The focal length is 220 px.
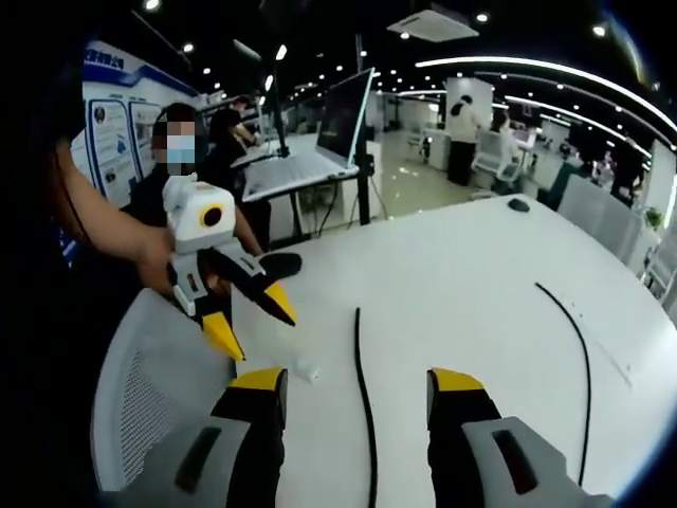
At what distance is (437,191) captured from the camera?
2.886 metres

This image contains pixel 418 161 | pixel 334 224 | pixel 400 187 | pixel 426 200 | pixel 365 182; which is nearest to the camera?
pixel 365 182

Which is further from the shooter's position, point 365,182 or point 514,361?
point 365,182

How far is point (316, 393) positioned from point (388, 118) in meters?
5.764

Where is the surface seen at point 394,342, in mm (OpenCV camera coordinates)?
(65, 113, 302)

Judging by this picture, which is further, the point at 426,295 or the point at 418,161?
the point at 418,161

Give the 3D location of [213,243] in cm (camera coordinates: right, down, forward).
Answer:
(-15.3, -2.2, 22.0)

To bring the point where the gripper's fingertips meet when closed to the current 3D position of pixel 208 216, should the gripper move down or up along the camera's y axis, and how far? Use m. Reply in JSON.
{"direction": "up", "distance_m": 0.109}

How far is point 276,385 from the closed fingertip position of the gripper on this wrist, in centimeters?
5.5

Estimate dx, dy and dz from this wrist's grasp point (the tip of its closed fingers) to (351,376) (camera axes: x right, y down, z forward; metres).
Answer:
(0.001, 0.084, 0.139)

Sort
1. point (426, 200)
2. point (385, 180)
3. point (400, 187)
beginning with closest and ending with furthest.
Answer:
point (426, 200)
point (400, 187)
point (385, 180)

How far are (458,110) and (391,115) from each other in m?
2.462

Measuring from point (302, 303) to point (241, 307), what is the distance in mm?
116

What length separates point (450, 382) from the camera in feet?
0.265

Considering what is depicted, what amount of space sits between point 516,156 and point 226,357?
3.236 meters

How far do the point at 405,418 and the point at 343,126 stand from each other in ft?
1.923

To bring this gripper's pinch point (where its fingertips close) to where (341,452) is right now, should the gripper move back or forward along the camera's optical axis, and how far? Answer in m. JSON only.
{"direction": "forward", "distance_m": 0.058}

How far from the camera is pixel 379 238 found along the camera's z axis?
52.2 centimetres

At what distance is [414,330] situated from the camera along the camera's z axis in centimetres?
31.4

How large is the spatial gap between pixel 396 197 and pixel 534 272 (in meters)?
2.508

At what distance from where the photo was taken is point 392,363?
0.901ft

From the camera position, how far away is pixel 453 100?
12.590 feet

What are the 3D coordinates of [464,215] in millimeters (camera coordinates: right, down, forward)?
(355, -146, 607)

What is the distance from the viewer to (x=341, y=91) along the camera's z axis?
0.489 m

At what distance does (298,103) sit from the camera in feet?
12.931

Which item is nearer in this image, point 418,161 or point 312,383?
point 312,383

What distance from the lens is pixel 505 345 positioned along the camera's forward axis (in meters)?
0.266
